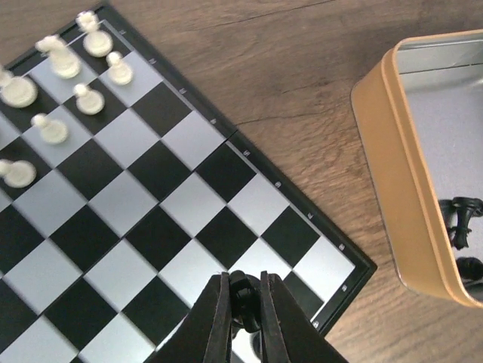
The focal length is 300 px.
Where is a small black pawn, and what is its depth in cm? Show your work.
Location: (470, 266)
Edges: (469, 257), (469, 279)
Apparent span = 279 - 257 = 22 px
Actual span ≈ 1.7 cm
Depth = focal length · actual span / apparent span = 300 · 1.7 / 22 = 23.2 cm
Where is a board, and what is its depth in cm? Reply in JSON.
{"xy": [156, 200], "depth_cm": 19.8}
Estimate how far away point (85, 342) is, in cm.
17.6
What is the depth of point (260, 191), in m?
0.21
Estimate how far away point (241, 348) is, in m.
0.19
